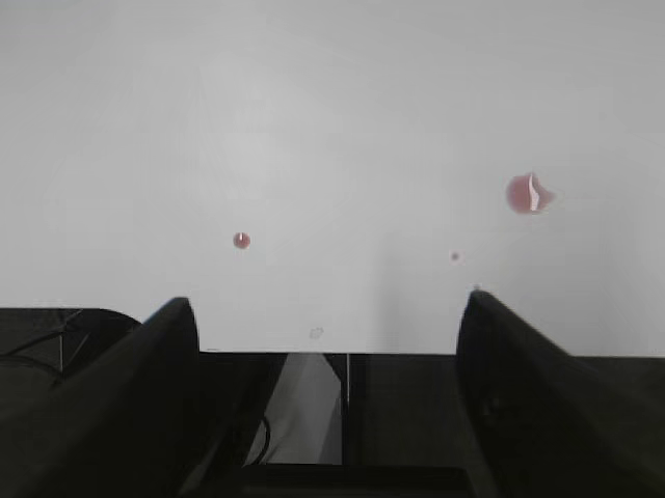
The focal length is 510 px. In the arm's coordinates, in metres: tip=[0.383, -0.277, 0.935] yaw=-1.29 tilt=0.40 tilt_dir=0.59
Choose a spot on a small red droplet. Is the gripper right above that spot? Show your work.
Small red droplet: pixel (241, 239)
Spot straight below the gripper: (360, 266)
Offset right in the image ≈ -0.064 m
Offset up in the image ≈ 0.014 m
Image right, in the arm's axes = (cos(yaw), sin(yaw)) = (cos(-1.29), sin(-1.29)) = (0.277, -0.961)
Image up, in the arm's axes = (-sin(yaw), cos(yaw)) = (0.961, 0.277)
Move = offset right * image right + offset up * image up = -0.064 * (0.277, -0.961) + 0.014 * (0.961, 0.277) = (-0.004, 0.065) m
Goal = tip + move = (0.383, -0.277) + (-0.004, 0.065) = (0.379, -0.212) m
Distance to move = sqrt((-0.004)^2 + 0.065^2) = 0.065 m
Lined up (within 0.02 m)? 0.065 >= 0.02, so no
